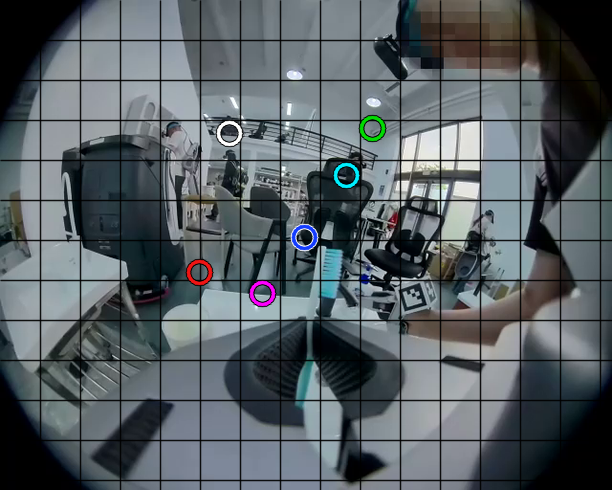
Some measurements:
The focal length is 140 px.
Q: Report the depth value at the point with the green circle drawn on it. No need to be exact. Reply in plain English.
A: Estimated at 187 inches.
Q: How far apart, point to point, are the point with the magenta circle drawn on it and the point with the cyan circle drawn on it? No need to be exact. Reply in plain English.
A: Roughly 44 inches in a straight line.
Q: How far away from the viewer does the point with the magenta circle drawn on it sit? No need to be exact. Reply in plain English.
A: 44 inches from the camera.
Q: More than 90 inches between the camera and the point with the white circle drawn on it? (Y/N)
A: Y
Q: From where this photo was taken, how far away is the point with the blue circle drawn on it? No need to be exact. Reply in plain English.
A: Estimated at 51 inches.
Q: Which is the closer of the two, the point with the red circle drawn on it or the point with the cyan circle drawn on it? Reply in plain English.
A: Going with the point with the cyan circle drawn on it.
